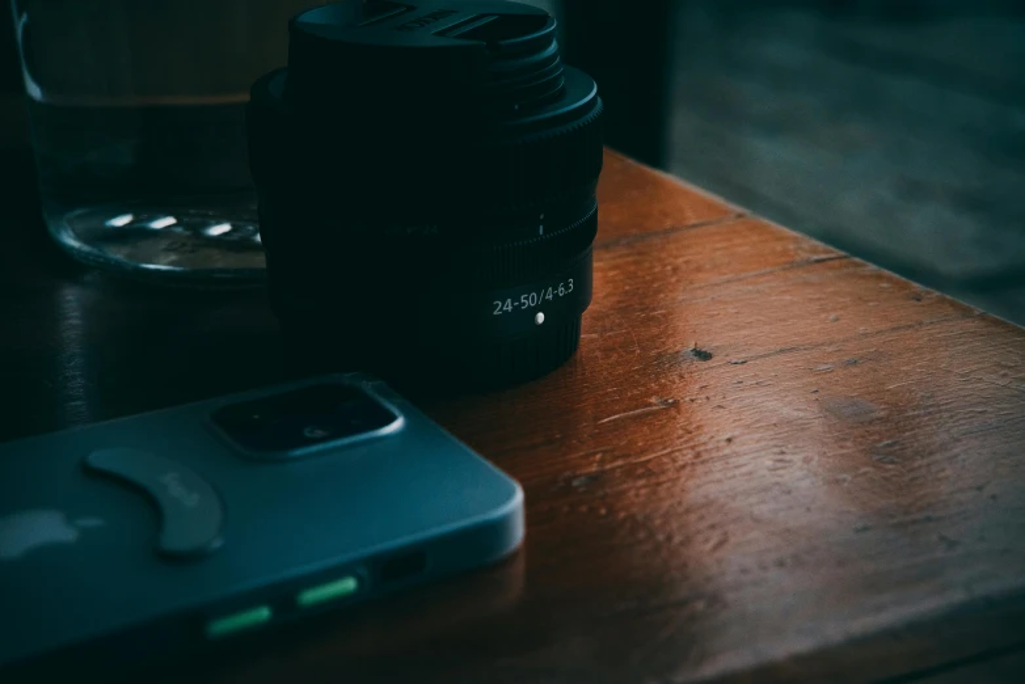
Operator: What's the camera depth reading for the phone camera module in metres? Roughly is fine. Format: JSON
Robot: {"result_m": 0.37}
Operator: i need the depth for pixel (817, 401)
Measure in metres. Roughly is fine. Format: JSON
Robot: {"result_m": 0.40}
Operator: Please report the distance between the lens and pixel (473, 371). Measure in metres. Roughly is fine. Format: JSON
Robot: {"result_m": 0.40}
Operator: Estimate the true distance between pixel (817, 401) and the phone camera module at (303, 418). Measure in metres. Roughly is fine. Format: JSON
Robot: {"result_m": 0.11}
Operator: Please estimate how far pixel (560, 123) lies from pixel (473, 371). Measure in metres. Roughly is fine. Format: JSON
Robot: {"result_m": 0.06}
